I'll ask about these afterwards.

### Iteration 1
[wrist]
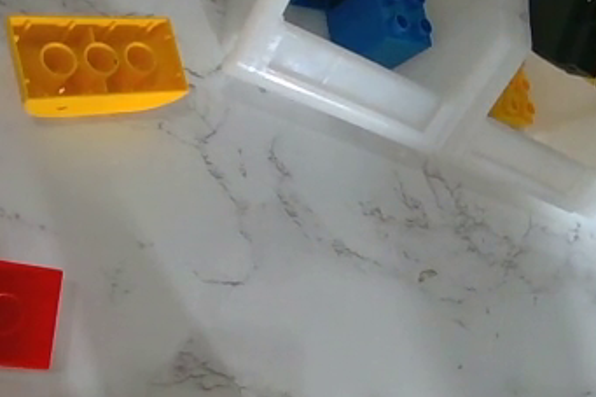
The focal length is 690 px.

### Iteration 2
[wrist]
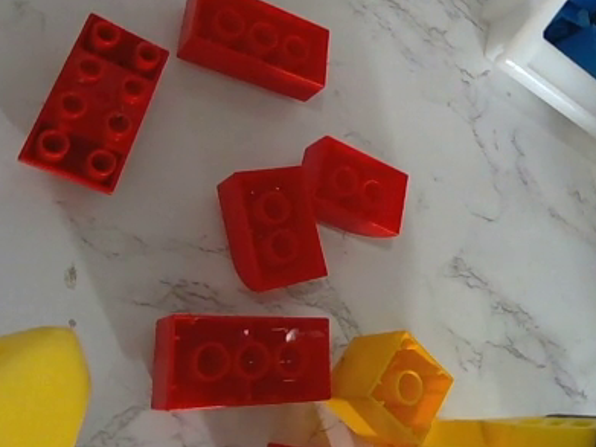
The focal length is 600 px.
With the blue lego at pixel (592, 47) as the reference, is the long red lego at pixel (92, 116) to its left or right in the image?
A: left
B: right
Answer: A
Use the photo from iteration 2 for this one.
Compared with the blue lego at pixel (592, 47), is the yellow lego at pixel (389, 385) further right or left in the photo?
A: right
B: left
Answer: B
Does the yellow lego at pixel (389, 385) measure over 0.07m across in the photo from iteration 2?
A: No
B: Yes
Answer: A
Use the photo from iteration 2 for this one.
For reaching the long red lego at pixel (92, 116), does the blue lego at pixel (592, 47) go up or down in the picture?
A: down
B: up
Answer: A
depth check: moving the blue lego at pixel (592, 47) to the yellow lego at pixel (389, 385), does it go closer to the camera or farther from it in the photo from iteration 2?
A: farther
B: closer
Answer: B
